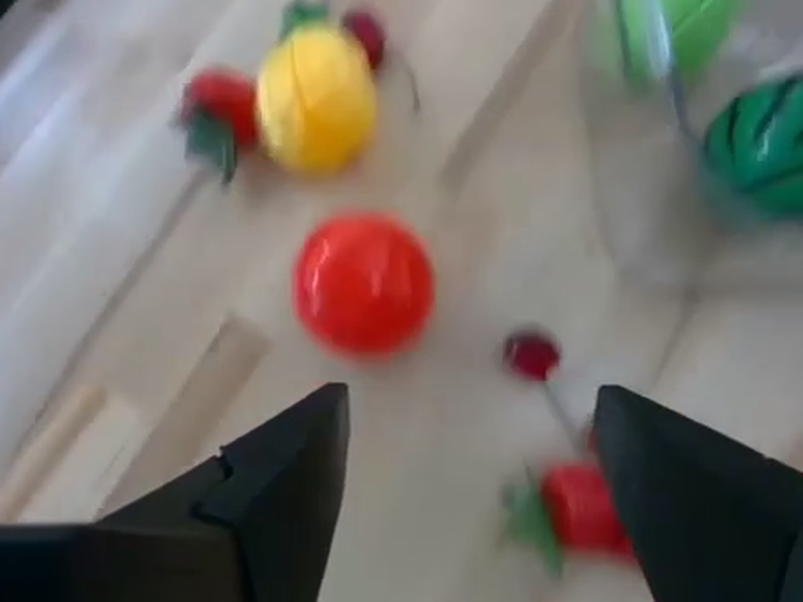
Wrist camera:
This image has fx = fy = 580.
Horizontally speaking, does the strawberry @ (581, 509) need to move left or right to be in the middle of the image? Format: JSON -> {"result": "left"}
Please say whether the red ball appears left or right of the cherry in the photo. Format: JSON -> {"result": "left"}
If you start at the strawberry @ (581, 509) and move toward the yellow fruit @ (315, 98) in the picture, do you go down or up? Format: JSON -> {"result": "up"}
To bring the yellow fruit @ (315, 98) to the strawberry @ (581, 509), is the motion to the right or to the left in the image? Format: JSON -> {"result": "right"}
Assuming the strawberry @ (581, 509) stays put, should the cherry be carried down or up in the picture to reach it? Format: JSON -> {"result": "down"}
